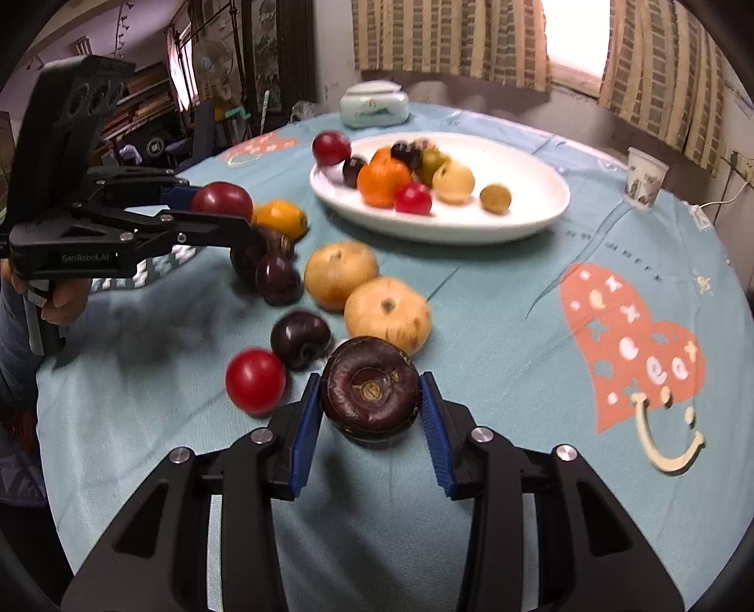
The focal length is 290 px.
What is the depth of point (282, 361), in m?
0.141
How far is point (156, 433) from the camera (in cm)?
11.9
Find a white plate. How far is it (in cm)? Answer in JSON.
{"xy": [540, 192], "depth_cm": 24.2}
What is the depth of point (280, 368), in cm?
13.1
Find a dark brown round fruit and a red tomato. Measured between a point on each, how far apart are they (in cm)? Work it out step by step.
Dark brown round fruit: pixel (370, 381), depth ≈ 10.8 cm
Red tomato: pixel (255, 374), depth ≈ 12.2 cm
Offset across the image ≈ 5.3 cm
Depth offset = 12.2 − 10.8 = 1.4 cm
Total distance = √(offset across the image² + depth offset²) = √(5.3² + 1.4²) = 5.5 cm
